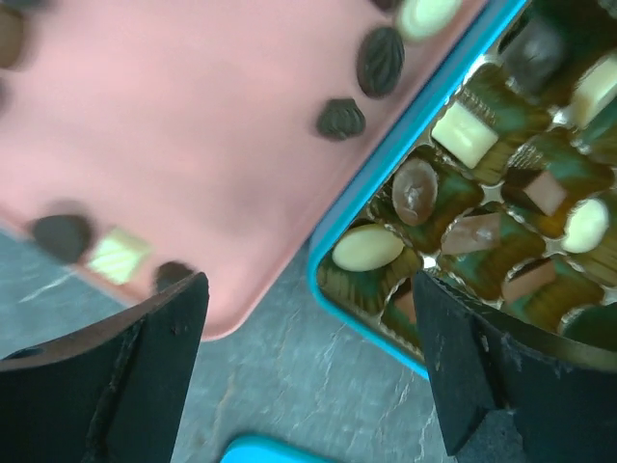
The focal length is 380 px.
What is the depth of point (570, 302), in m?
0.217
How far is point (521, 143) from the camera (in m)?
0.195
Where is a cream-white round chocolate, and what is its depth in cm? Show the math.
Pixel: (369, 246)
Edge pixels: (333, 256), (400, 239)
Size in pixels = √((400 - 333)² + (256 - 239)²) = 69 px
Actual size ≈ 3.9 cm
Distance from the camera = focal length × actual size / size in pixels = 380 × 3.9 / 69 = 21.5 cm
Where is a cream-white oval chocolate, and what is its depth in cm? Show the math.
Pixel: (420, 18)
Edge pixels: (395, 21), (450, 21)
Size in pixels = 450 - 395 = 55 px
Actual size ≈ 2.8 cm
Distance from the camera = focal length × actual size / size in pixels = 380 × 2.8 / 55 = 19.3 cm
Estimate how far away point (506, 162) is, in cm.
19.8
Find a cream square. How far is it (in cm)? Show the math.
Pixel: (459, 130)
Edge pixels: (449, 151), (477, 119)
Size in pixels = √((477 - 449)² + (151 - 119)²) = 43 px
Actual size ≈ 2.1 cm
Distance from the camera = focal length × actual size / size in pixels = 380 × 2.1 / 43 = 18.6 cm
